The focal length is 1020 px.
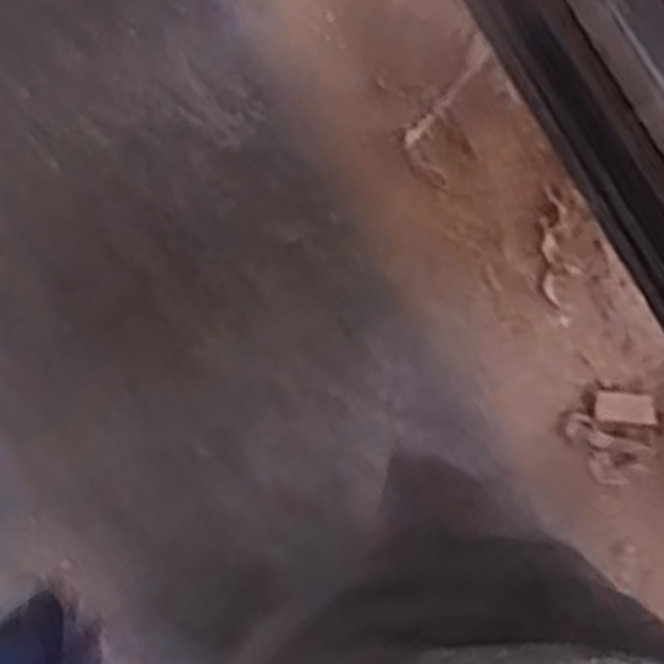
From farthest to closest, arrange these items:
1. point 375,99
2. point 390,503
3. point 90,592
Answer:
point 375,99, point 90,592, point 390,503

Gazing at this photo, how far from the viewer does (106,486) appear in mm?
1395

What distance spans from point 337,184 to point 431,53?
24.0 cm

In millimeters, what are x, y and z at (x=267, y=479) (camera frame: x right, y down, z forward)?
(-90, 203, 1406)

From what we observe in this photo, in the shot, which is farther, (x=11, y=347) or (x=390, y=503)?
(x=11, y=347)

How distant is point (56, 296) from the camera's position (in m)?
1.423

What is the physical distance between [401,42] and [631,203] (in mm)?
835

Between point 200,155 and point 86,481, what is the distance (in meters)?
0.492

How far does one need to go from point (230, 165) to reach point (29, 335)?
0.379m

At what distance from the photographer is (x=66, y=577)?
1344mm

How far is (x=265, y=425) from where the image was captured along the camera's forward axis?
4.657 ft

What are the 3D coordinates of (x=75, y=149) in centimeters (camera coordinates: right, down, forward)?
(-37.4, -26.7, 145.3)

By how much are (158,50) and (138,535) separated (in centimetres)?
70.4

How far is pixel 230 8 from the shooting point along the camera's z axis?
1.501m

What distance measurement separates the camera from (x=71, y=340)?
141.9 cm

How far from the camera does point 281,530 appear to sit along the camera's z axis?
4.569ft

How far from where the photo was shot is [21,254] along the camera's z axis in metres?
1.424

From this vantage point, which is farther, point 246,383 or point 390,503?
point 246,383

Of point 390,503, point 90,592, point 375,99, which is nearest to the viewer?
point 390,503

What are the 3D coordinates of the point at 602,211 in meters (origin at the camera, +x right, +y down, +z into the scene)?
(0.198, -0.089, 0.772)

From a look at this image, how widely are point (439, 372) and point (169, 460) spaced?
0.395 m

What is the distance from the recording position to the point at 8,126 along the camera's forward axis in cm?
144.2

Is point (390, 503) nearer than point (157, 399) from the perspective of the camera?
Yes
